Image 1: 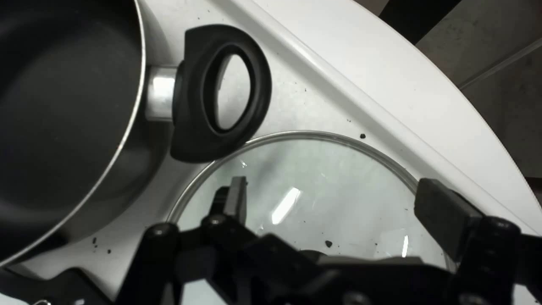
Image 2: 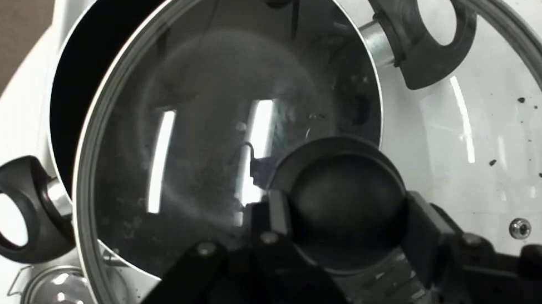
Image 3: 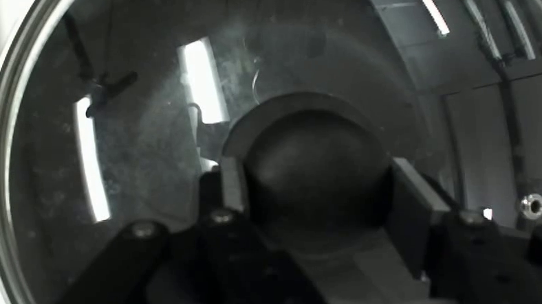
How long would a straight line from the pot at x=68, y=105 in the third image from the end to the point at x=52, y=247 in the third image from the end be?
15.7 cm

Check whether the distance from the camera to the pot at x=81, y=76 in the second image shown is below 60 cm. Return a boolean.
true

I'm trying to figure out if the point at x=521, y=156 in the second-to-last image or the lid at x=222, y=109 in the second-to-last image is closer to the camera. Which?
the lid at x=222, y=109 in the second-to-last image

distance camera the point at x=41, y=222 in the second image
31.7 cm

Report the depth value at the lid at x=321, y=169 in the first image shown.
27.5 cm

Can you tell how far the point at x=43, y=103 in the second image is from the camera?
41.6 cm

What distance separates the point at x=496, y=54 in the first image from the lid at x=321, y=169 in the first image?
117.7 cm

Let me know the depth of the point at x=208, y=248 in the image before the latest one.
11.7 cm

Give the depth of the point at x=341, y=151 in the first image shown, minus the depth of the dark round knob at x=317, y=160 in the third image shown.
11.6 cm

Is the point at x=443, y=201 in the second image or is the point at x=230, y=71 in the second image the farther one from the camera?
the point at x=443, y=201 in the second image

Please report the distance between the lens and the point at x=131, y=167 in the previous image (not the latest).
20.9 cm

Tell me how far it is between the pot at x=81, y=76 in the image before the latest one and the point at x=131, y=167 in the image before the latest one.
16.3 cm

